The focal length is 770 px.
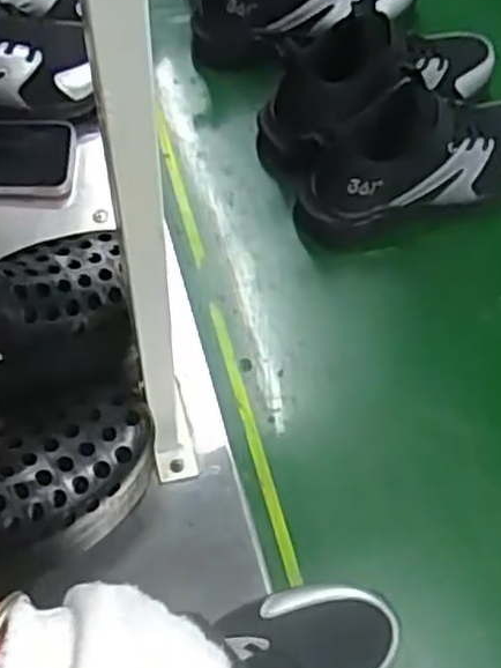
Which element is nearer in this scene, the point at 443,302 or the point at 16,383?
the point at 16,383

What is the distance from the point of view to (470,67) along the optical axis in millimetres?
781

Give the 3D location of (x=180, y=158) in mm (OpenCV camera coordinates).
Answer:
(-69, -165, 778)

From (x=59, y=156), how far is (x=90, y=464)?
1.351 ft

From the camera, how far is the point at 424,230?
743mm

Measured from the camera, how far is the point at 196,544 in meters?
0.563

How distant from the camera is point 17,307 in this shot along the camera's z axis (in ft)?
1.494

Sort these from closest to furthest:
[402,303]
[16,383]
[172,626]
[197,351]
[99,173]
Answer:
1. [172,626]
2. [16,383]
3. [197,351]
4. [402,303]
5. [99,173]

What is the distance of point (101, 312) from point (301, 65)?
0.359m

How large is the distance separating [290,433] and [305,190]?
0.784 ft

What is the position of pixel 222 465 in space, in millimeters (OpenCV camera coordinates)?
(-22, 103, 595)

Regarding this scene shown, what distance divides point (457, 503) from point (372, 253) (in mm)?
239

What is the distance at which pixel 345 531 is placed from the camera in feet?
2.046

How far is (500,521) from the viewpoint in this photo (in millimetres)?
638

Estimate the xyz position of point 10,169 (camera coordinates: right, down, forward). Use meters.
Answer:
(-0.243, -0.163, 0.798)

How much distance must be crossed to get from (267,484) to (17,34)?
450mm

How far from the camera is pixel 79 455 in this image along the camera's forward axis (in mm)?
472

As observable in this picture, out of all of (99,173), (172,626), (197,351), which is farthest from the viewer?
(99,173)

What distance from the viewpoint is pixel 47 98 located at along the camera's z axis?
736 millimetres

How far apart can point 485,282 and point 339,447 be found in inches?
8.20

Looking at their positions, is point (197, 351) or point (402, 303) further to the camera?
point (402, 303)

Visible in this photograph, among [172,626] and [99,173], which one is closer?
[172,626]

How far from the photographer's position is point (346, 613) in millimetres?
494
